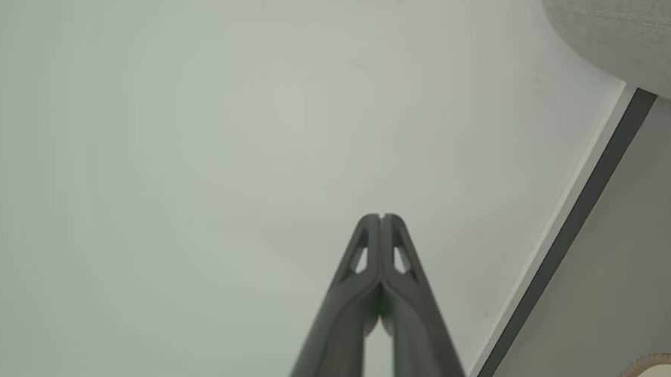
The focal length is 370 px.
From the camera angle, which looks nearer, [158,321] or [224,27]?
[224,27]

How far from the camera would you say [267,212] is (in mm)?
656

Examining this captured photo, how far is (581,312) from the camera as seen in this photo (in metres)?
0.608

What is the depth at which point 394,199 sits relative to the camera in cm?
63.0

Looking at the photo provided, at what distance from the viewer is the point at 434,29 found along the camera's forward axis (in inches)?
19.86

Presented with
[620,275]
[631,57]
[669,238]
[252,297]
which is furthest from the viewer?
[252,297]

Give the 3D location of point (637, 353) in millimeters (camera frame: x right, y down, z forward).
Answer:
(456, 251, 479)

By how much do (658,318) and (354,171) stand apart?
1.683 feet

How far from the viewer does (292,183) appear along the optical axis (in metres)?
0.626

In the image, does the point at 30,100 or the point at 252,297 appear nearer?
the point at 30,100

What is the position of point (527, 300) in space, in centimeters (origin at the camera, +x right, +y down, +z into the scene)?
(40.7, 23.9, 72.1)

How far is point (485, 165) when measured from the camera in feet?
1.942

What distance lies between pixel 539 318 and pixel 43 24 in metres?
0.984

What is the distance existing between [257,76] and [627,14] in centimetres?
45.1

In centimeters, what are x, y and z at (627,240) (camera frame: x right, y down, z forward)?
(48.3, 8.6, 53.8)

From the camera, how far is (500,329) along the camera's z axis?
76.0cm

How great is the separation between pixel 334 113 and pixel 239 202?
22.7cm

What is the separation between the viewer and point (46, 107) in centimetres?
58.4

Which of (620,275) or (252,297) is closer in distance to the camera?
(620,275)

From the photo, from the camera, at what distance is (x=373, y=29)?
511 mm

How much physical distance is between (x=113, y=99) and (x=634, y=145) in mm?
827

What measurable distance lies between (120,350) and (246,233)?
44.0 centimetres

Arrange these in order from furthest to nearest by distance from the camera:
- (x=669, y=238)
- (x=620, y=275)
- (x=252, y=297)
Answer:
(x=252, y=297), (x=620, y=275), (x=669, y=238)
